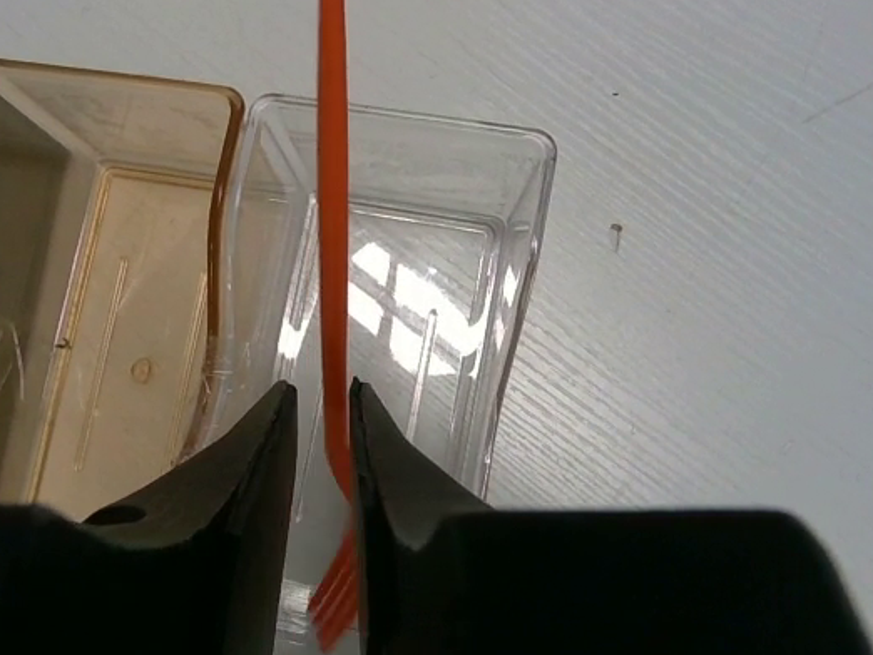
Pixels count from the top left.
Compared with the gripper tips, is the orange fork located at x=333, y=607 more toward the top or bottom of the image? The orange fork located at x=333, y=607 is closer to the bottom edge than the gripper tips.
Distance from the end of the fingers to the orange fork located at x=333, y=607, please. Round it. 0.10 meters, roughly.
